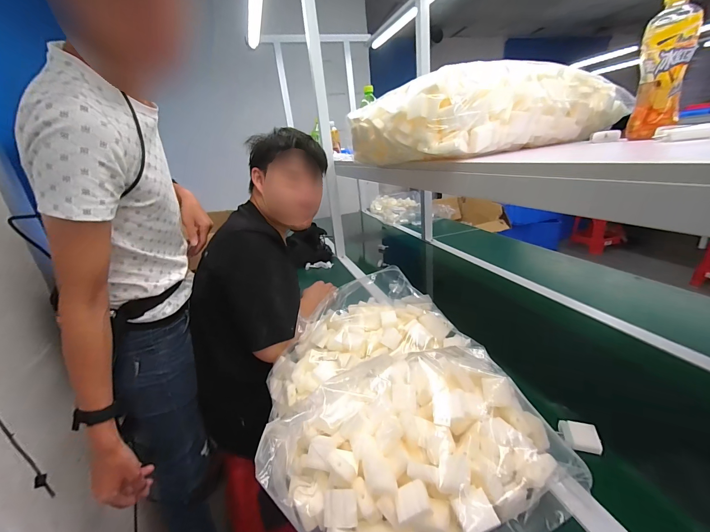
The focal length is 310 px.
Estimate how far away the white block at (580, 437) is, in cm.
48.1
